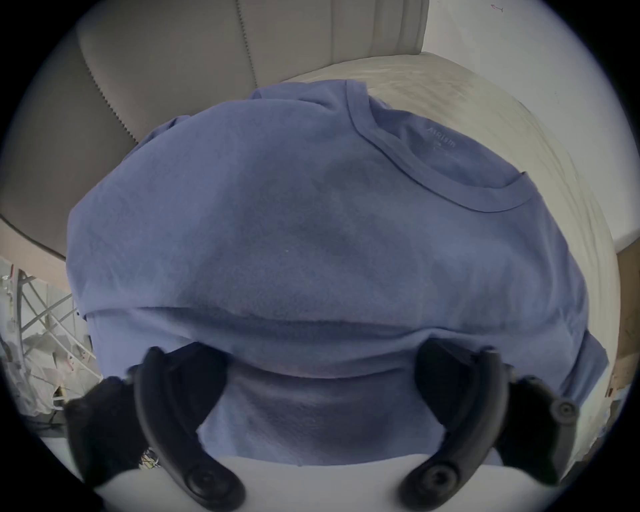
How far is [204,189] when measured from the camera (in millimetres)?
80

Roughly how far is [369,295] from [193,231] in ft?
0.28

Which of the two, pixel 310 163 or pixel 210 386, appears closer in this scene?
pixel 210 386

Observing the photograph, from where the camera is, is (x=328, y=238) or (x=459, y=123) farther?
(x=459, y=123)

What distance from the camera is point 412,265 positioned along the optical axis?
0.09 meters

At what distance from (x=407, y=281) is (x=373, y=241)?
0.082ft

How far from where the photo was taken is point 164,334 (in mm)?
70

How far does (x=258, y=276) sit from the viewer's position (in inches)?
3.01

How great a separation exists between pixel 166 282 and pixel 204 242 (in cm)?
2.8

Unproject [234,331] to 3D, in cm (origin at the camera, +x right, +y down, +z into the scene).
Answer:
(-3.6, 3.2, 7.2)

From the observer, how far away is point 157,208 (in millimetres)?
76

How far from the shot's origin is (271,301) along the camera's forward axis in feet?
0.24

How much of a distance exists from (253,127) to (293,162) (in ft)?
0.12

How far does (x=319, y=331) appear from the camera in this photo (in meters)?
0.08

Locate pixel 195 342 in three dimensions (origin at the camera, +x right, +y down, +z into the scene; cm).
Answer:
(-5.5, 3.8, 6.7)

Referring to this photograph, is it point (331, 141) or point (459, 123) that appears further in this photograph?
point (459, 123)

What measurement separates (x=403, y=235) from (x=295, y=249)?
53mm

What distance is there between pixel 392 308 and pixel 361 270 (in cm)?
2.2

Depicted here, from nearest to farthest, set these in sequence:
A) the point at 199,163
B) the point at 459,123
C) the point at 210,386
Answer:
the point at 210,386, the point at 199,163, the point at 459,123

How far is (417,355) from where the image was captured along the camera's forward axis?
79 mm

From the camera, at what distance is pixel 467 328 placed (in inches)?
3.19

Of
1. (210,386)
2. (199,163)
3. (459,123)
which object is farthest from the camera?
(459,123)

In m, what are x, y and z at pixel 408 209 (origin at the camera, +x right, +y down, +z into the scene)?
(0.047, -0.025, 0.092)
